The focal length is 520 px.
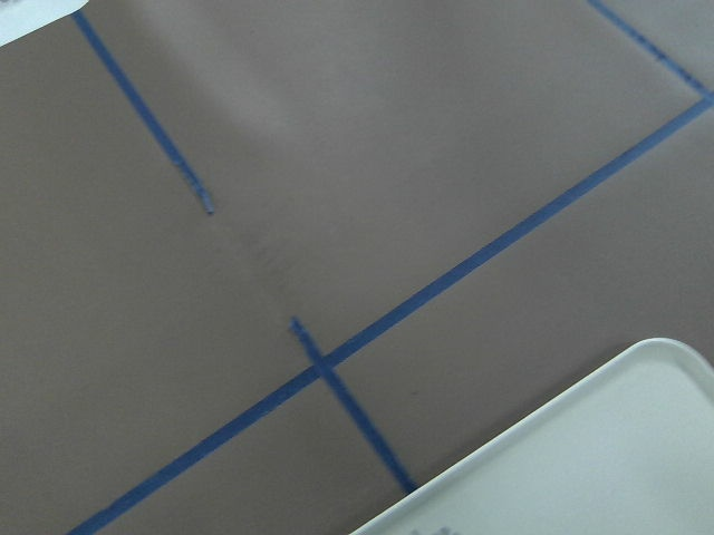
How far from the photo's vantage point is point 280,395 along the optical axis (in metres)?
0.355

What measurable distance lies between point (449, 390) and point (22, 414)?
0.958ft

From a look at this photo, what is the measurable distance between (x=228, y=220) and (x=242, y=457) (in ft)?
0.570

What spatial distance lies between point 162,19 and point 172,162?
0.152m

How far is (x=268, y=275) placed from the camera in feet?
1.259

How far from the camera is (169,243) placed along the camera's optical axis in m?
0.394

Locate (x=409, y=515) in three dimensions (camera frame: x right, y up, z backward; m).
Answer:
(0.033, -0.154, -0.325)

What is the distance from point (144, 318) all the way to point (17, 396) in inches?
3.89

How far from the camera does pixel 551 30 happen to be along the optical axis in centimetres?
46.1

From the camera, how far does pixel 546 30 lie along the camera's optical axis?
0.461 metres

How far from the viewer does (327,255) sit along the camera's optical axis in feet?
1.275

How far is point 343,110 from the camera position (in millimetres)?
433

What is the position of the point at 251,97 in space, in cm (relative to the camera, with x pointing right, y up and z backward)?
(-9.0, 14.6, -43.9)

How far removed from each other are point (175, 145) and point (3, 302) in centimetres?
17.3

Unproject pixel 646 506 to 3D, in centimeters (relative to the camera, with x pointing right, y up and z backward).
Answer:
(18.3, -14.9, -32.6)

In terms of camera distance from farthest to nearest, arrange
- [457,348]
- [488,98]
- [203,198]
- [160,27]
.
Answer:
[160,27] → [488,98] → [203,198] → [457,348]

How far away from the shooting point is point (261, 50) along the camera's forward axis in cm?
45.6

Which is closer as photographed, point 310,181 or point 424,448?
point 424,448

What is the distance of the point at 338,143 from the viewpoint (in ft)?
1.385

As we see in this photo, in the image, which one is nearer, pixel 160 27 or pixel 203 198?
pixel 203 198

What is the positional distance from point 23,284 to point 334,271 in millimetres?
230

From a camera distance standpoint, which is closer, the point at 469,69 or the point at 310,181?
the point at 310,181

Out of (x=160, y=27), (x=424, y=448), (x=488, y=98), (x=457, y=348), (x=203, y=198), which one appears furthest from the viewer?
(x=160, y=27)
